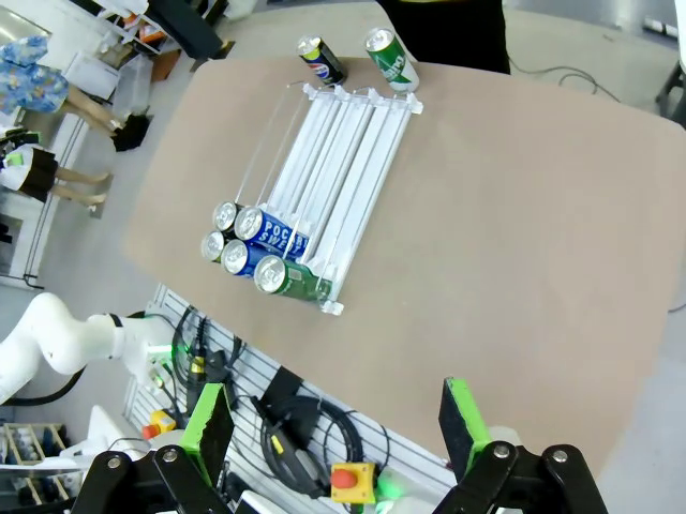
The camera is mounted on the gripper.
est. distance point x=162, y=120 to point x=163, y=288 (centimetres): 215
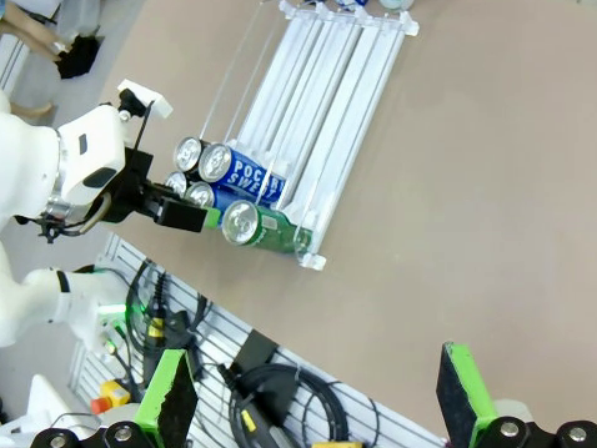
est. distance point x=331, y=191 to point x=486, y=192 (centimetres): 21
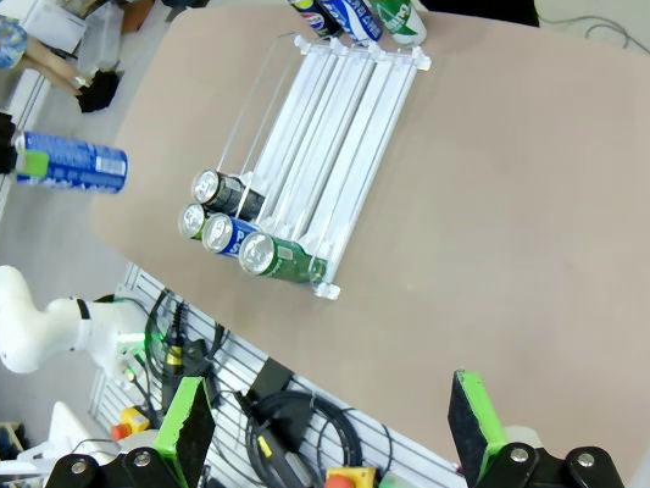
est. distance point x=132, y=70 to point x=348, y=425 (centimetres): 285
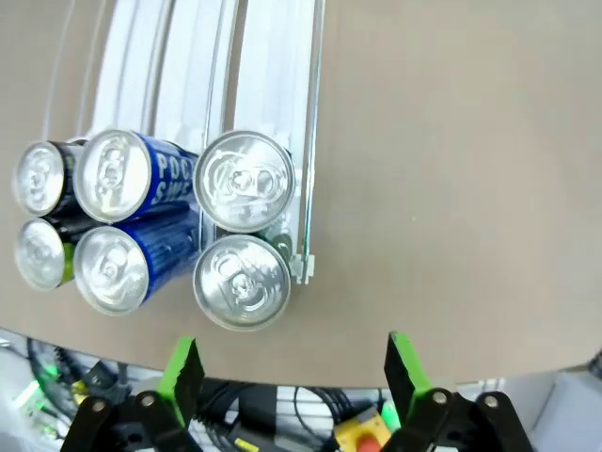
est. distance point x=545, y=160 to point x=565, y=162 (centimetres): 4
